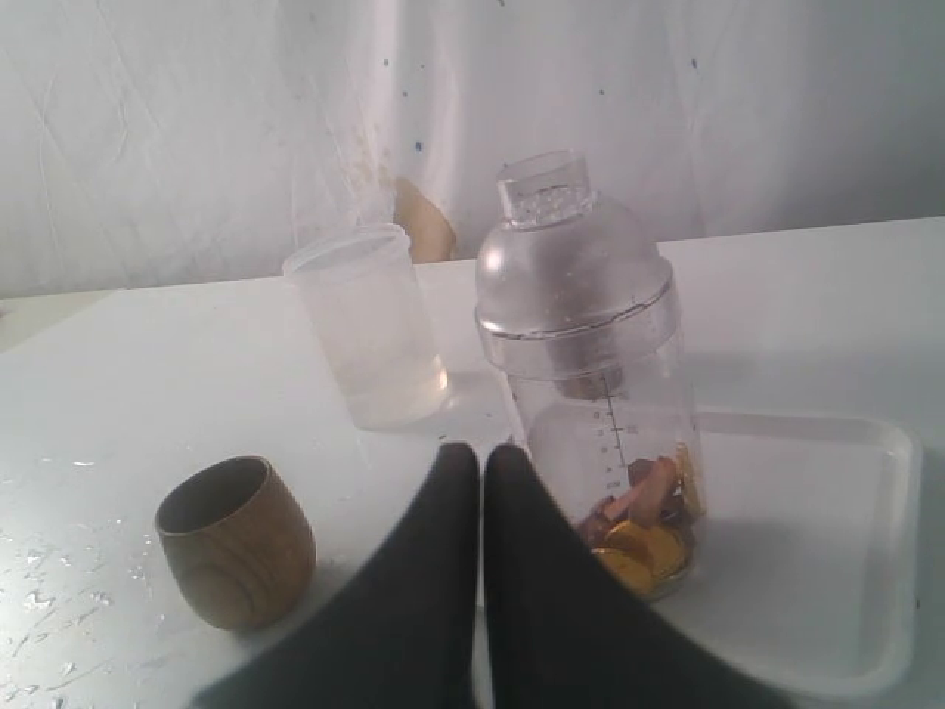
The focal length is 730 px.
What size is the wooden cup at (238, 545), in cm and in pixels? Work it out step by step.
Physical span: about 9.7 cm
Endpoints: (201, 471), (275, 620)
Span in the image = sqrt((275 - 201)^2 + (620 - 471)^2) = 166 px
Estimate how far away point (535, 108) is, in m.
0.821
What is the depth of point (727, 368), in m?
0.511
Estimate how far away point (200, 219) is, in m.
1.201
